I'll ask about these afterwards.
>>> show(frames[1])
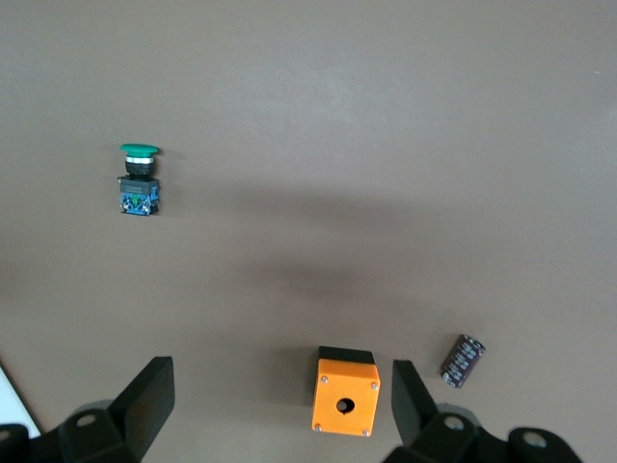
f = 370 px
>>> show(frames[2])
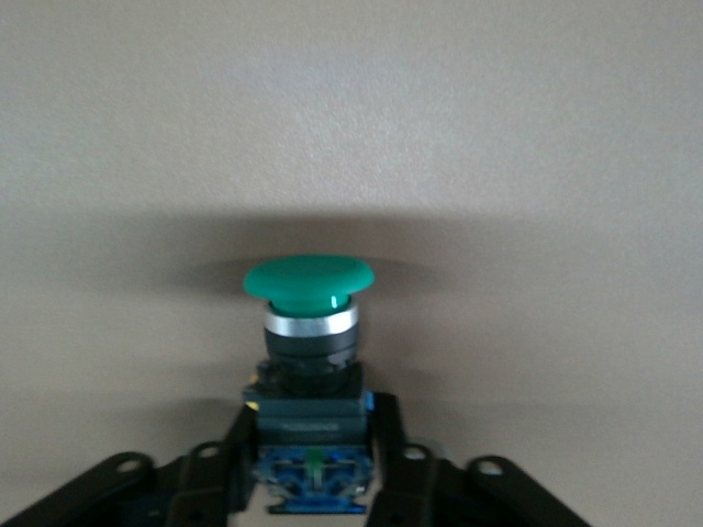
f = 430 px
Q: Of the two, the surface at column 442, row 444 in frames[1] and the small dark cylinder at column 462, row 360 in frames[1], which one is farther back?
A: the small dark cylinder at column 462, row 360 in frames[1]
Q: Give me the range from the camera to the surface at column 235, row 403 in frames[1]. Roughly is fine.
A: 0.51 meters
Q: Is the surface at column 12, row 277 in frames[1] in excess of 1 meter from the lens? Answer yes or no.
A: no
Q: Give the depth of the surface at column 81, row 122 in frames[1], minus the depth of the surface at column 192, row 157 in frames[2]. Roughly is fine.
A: 0.28 meters
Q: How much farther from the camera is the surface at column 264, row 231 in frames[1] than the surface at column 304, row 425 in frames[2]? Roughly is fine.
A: 0.33 meters
